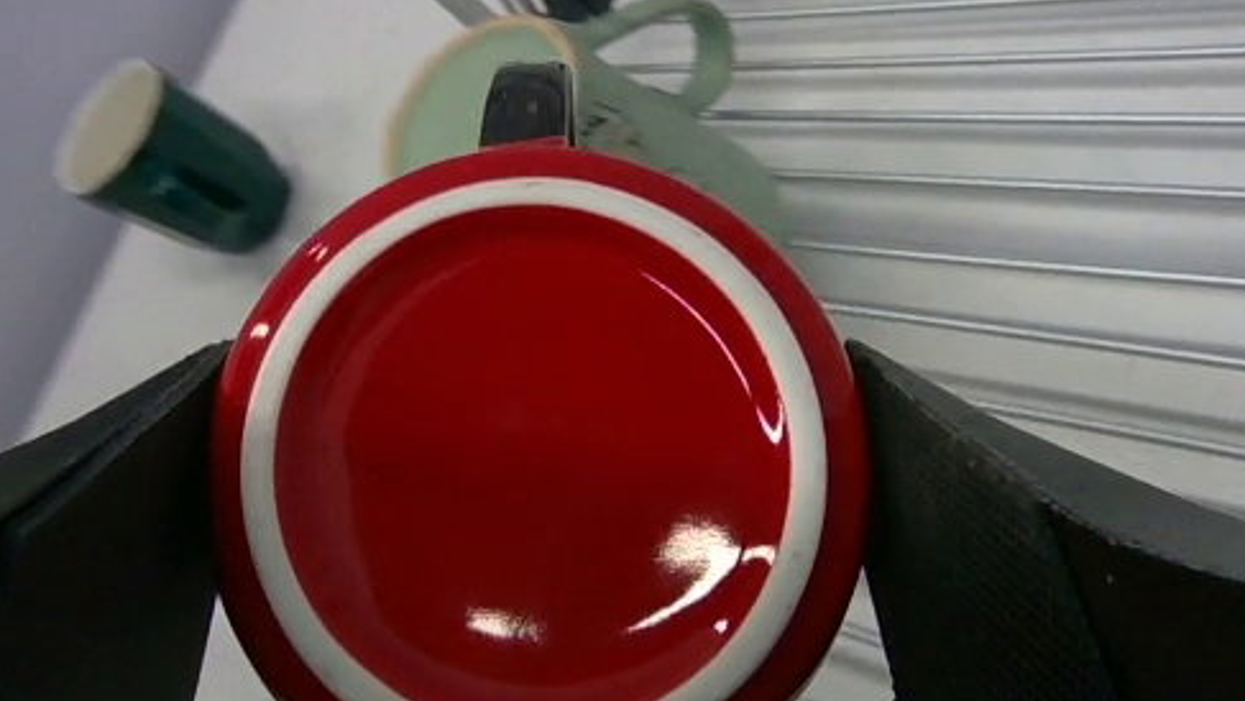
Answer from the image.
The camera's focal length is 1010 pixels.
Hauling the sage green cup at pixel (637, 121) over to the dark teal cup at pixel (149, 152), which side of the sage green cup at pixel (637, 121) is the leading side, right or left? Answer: Left.
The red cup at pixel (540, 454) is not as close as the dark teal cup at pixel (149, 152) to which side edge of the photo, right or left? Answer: Left.
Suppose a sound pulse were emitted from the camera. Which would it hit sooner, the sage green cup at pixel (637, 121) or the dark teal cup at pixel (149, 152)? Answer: The sage green cup.
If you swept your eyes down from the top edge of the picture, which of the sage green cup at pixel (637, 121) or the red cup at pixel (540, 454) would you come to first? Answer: The sage green cup.
